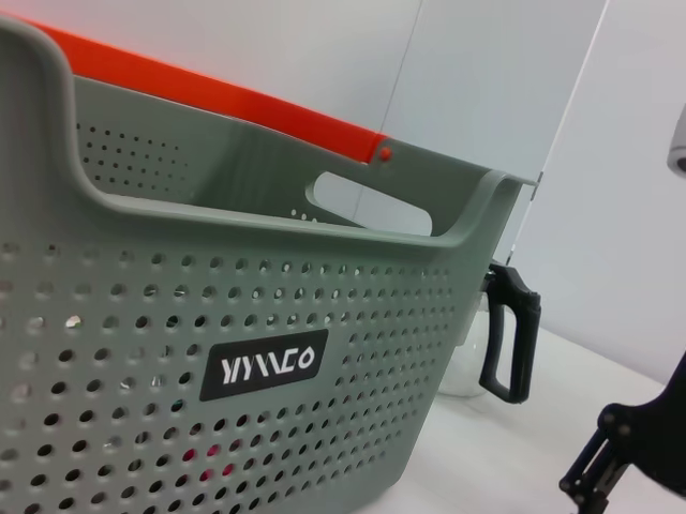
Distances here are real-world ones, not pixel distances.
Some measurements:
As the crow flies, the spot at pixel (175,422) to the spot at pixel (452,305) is 16.6 cm.
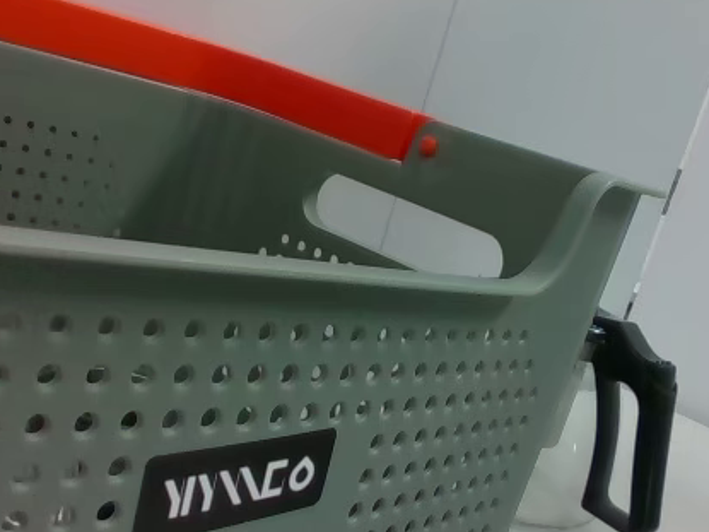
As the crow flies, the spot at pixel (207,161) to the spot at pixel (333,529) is 26.3 cm.
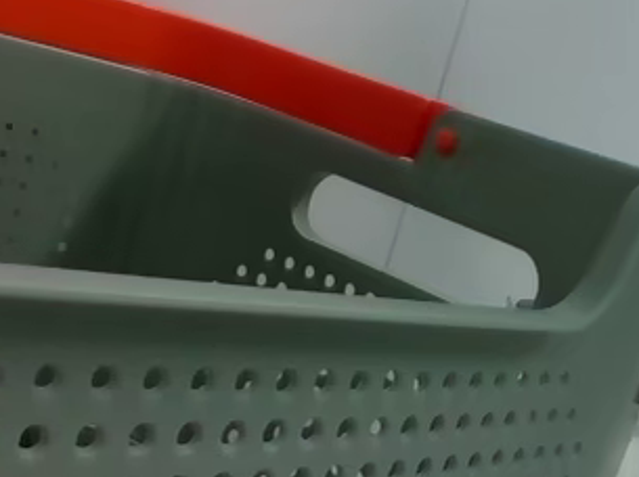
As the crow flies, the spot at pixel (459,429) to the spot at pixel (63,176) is 24.6 cm.
